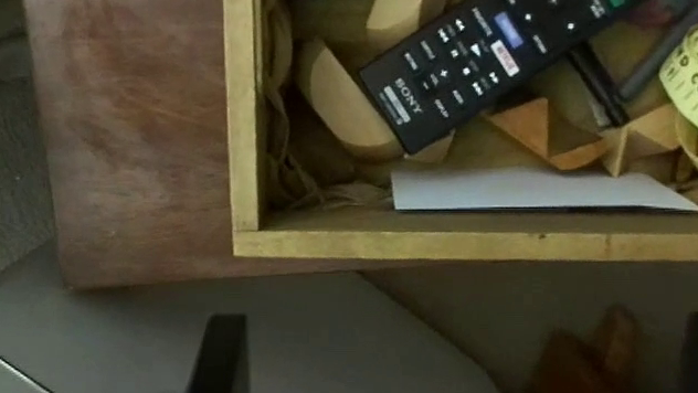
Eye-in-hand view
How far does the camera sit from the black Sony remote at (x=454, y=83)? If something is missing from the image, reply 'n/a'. 378 mm, roughly.
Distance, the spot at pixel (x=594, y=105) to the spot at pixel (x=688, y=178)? Somewhere around 60 mm.
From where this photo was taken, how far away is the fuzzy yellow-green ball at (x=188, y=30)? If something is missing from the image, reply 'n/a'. n/a
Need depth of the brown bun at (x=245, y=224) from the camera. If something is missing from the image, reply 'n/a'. n/a
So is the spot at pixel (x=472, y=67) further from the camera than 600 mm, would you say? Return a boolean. False
